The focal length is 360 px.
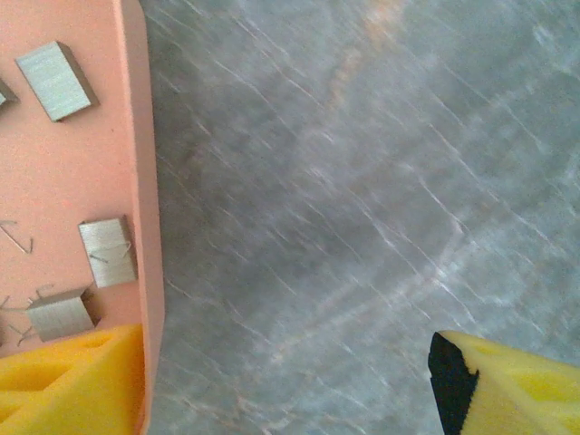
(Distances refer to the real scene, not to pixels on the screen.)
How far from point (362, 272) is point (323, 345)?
0.103ft

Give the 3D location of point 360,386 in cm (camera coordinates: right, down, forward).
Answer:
(2.9, 6.5, 13.7)

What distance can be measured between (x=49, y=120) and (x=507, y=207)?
15.0cm

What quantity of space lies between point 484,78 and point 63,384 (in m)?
0.137

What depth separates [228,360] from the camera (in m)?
0.129

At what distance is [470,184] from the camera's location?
0.121 metres

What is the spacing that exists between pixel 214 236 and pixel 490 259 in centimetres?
9.9

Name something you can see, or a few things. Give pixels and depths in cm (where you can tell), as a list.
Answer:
- salmon-pink tray (145, 181)
- staples (56, 80): 9.6 cm

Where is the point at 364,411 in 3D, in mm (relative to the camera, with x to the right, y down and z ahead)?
(31, 77, 141)

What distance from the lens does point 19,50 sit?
9.8 centimetres

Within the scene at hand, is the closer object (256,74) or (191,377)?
(256,74)

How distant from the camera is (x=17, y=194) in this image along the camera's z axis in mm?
106

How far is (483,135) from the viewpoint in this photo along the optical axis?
0.117 m

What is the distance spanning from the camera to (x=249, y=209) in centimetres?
11.6

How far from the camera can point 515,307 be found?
0.135 meters

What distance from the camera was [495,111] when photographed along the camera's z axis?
11.5 cm
